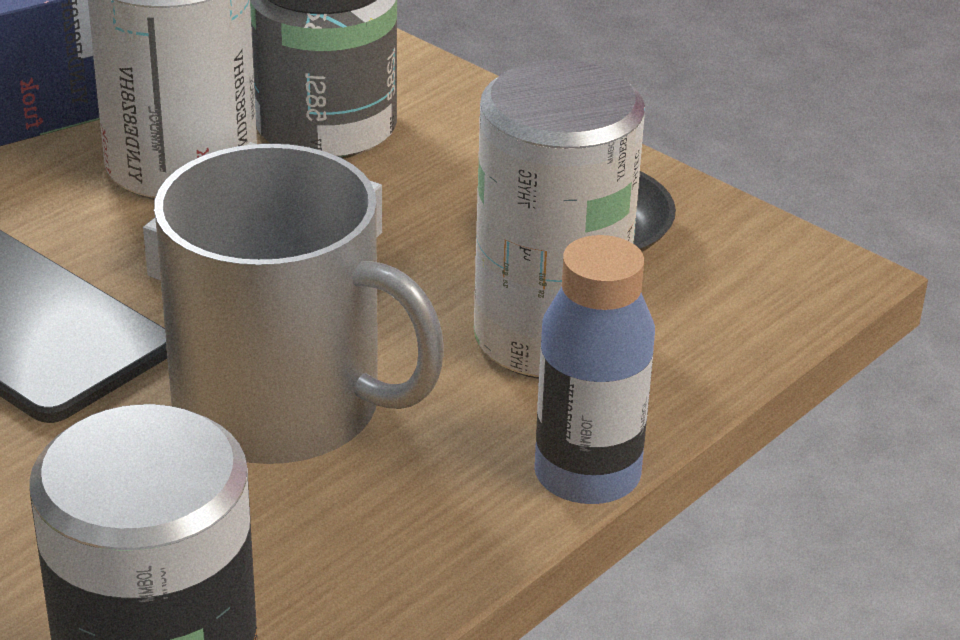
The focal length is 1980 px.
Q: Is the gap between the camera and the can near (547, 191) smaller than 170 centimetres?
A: yes
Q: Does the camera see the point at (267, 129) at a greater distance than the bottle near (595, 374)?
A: yes
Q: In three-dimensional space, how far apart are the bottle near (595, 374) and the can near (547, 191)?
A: 8.4 centimetres
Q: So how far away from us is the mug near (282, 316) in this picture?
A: 75.2 centimetres
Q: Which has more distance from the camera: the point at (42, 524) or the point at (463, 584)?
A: the point at (463, 584)
